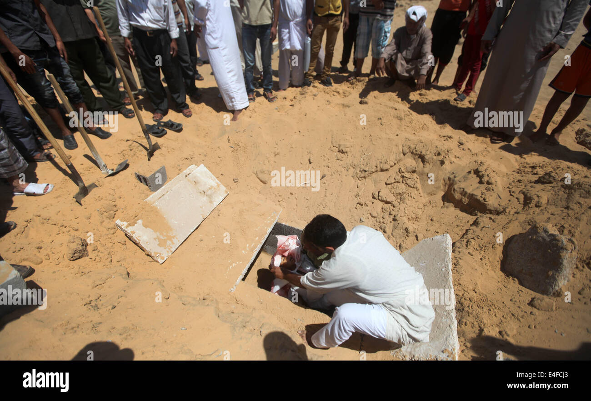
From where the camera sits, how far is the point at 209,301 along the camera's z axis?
2359mm

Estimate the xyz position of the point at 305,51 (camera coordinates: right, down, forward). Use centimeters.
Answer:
(17, -257, 494)

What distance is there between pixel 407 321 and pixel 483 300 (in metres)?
0.79

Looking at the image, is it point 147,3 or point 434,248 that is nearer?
point 434,248

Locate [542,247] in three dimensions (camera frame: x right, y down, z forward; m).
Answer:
(1.88, 0.36, 2.18)

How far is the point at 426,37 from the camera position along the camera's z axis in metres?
4.15

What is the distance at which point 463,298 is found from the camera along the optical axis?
2.27 metres

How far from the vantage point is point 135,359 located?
1810 millimetres

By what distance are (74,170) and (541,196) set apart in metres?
4.42

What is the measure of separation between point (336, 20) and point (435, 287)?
4.24 meters

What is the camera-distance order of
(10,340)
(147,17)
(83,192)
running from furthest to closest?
1. (147,17)
2. (83,192)
3. (10,340)

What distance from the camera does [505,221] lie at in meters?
2.63

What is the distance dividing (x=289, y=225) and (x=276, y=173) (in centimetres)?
81

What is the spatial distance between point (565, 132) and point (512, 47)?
1.49 m

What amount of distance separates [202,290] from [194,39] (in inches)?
160

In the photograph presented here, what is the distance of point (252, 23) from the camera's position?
413 cm

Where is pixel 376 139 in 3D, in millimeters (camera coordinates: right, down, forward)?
(1003, -760, 3551)

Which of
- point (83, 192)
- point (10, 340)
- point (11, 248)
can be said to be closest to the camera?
point (10, 340)

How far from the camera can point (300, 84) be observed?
506 cm

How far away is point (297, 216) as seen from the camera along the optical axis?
3.39 metres

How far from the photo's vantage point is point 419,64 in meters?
4.29

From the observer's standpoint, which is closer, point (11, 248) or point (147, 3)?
point (11, 248)

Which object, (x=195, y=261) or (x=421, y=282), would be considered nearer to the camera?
(x=421, y=282)
